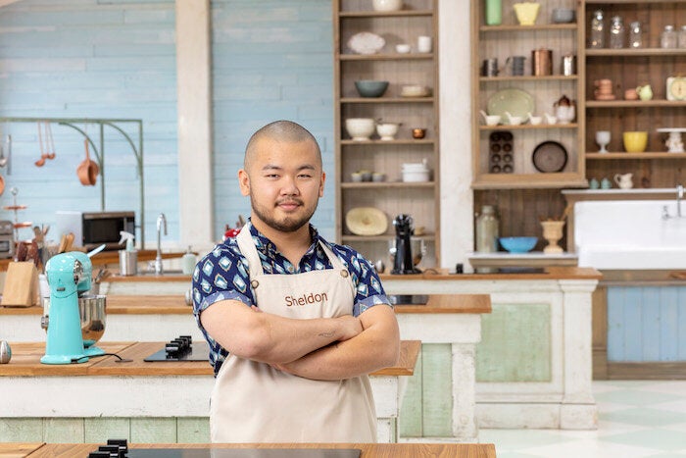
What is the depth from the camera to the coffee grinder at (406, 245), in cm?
590.6
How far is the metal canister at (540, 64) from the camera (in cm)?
765.6
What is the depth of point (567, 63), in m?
7.625
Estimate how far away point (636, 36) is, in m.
7.781
